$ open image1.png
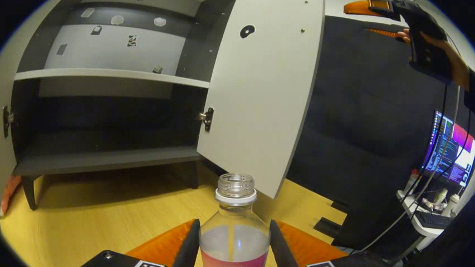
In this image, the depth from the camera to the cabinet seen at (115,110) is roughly 0.485m.
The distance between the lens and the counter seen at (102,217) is 0.297m.
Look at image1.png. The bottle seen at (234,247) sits 0.101m from the camera.
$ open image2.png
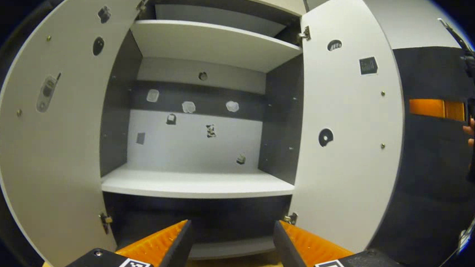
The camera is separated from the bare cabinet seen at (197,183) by 0.416m.
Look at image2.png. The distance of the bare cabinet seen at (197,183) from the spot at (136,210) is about 0.311m.
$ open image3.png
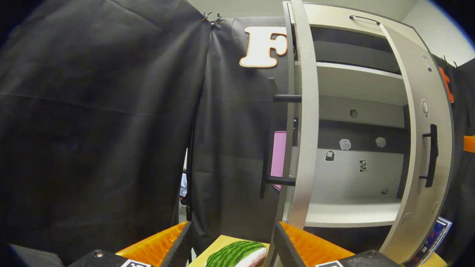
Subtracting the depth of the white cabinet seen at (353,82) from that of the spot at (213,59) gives 0.372m.
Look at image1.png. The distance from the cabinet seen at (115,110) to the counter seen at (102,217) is 0.378m.
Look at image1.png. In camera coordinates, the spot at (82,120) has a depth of 0.411m.
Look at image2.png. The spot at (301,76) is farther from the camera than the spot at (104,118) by 0.130m.
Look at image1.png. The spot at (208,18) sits 0.462m from the camera.
